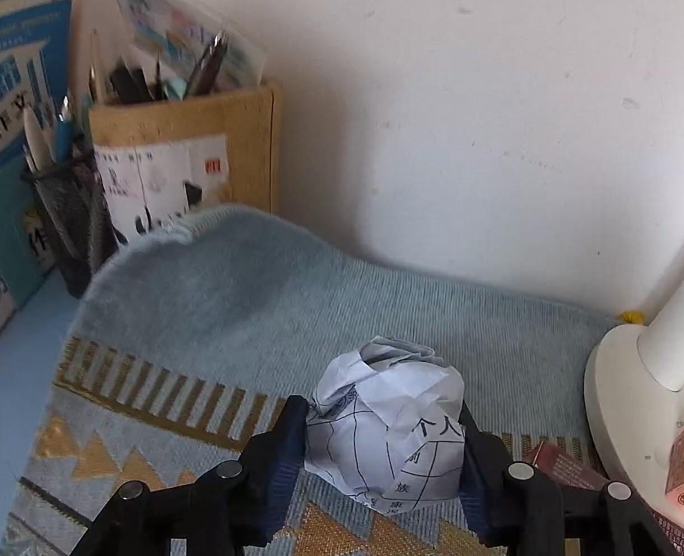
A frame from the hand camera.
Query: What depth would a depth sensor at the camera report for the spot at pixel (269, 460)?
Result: 7.8 cm
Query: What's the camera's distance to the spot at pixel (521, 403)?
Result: 20.1 cm
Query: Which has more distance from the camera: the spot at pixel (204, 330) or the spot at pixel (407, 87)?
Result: the spot at pixel (204, 330)
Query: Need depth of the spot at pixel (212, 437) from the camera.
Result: 17.5 cm
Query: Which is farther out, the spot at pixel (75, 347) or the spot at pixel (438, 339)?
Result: the spot at pixel (438, 339)
